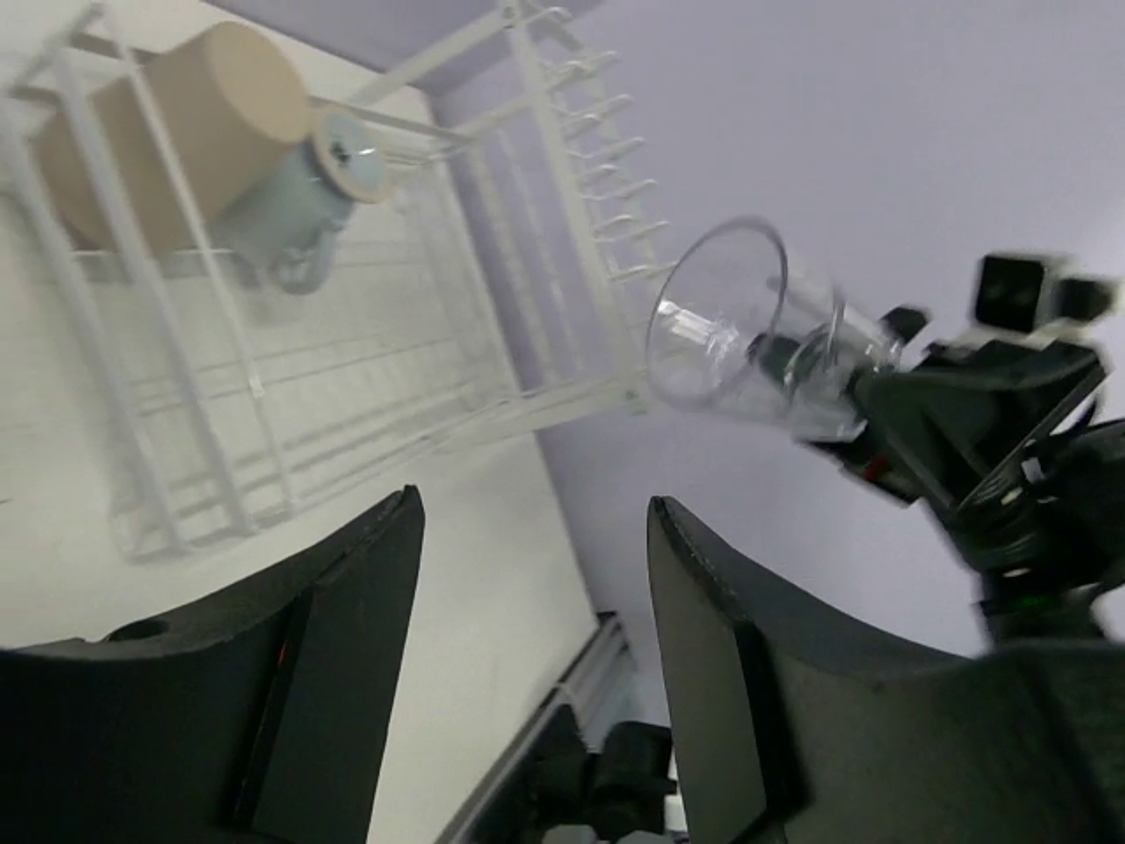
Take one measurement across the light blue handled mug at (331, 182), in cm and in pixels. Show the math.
Real size ≈ 12.0 cm
Endpoints: (256, 267), (374, 135)
Size in pixels = √((374 − 256)² + (267 − 135)²) = 177 px
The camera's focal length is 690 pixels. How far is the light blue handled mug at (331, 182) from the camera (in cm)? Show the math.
Depth = focal length × real size ÷ size in pixels = 690 × 12.0 ÷ 177 = 46.8 cm
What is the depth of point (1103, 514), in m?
0.353
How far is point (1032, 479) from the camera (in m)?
0.365
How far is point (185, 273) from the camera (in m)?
0.470
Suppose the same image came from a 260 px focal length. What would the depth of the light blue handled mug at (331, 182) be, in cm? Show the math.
Depth = focal length × real size ÷ size in pixels = 260 × 12.0 ÷ 177 = 17.6 cm
